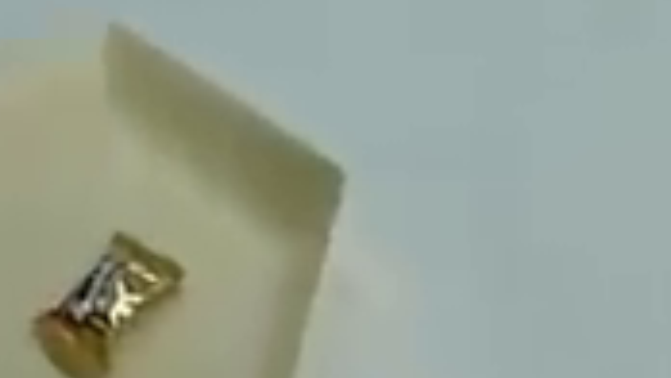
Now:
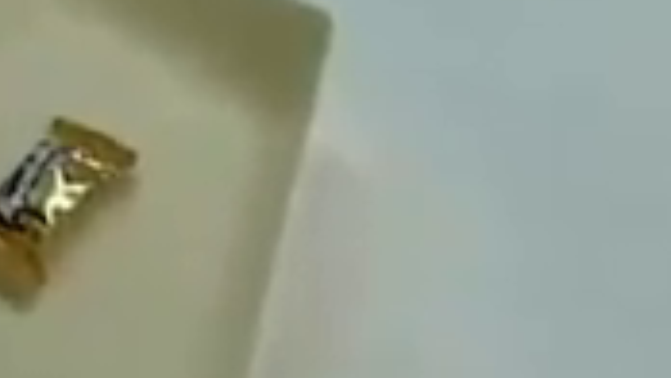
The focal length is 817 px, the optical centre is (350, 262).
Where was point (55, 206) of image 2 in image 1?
[119, 312]
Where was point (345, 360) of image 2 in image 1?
out of view
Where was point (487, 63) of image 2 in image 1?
[471, 199]
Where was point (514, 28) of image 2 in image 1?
[496, 167]
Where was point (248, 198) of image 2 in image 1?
[274, 313]
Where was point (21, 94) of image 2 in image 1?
[82, 207]
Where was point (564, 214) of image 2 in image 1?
[525, 332]
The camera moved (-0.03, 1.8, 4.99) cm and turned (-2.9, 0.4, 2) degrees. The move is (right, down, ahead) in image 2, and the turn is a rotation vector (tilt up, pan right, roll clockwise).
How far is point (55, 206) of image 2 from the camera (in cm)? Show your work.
Same point in image 1: (119, 312)
Lens distortion: too large to triangulate
Depth ~ 17.9 cm
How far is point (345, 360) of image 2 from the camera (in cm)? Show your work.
Same point in image 1: out of view, so can't triangulate
Depth ~ 16.9 cm
